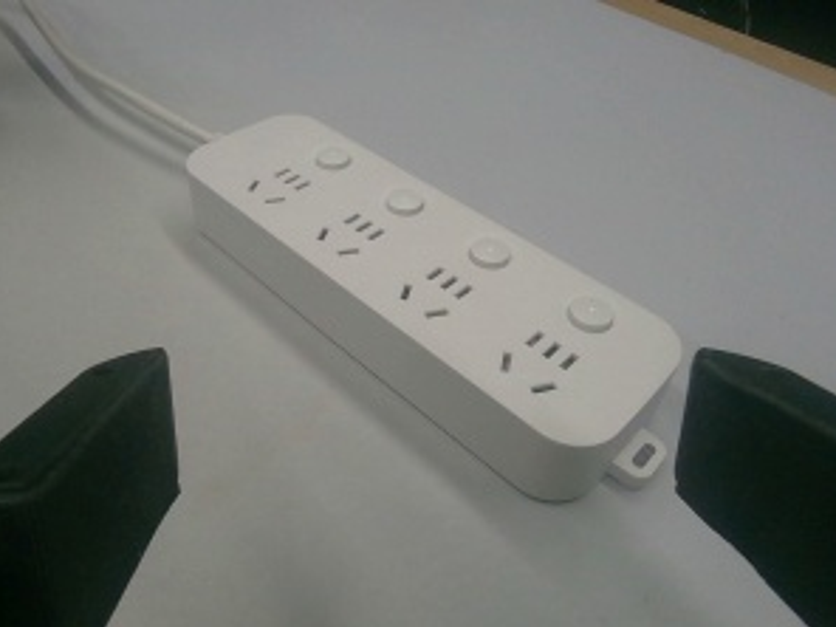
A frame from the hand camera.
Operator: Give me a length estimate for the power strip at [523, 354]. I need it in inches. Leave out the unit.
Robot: 7.9
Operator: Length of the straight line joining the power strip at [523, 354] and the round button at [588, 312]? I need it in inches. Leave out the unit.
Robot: 1.2
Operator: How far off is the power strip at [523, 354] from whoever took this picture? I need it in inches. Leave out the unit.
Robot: 7.4
